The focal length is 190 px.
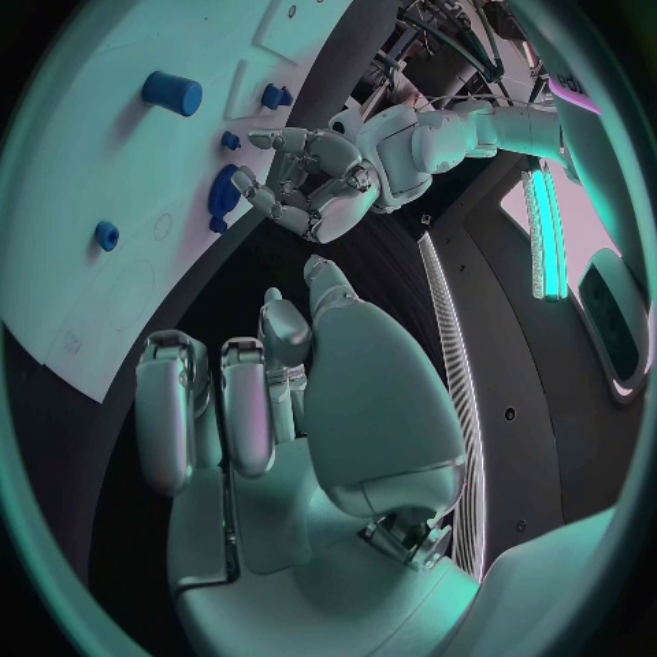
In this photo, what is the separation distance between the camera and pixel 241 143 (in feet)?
0.57

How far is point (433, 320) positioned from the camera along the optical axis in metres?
2.02

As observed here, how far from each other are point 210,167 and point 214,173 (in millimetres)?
12

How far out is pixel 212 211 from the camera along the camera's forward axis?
19.2cm

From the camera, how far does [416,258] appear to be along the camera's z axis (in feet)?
8.31

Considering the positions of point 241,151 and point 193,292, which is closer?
point 241,151

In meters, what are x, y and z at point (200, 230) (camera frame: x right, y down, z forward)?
(-0.162, -0.103, 0.199)

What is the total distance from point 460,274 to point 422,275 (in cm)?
61.5

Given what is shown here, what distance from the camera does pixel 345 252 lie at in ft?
3.83

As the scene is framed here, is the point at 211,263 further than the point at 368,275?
No

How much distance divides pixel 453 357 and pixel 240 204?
238.0 centimetres

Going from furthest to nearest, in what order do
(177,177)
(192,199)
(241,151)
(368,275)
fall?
(368,275), (241,151), (192,199), (177,177)

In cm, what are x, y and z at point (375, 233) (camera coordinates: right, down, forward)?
(51.3, -74.3, 167.8)

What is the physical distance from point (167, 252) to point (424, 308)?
2248mm

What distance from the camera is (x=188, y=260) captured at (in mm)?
206

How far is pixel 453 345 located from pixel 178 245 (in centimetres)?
251.8

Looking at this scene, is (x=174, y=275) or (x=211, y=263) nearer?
(x=174, y=275)

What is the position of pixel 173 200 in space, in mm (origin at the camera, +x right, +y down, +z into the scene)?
(-142, -97, 124)

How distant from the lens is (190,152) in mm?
112

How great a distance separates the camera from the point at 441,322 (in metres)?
2.17

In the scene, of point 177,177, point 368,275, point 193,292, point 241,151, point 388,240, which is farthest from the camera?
point 388,240

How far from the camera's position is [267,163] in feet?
0.91

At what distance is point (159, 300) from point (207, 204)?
113 millimetres
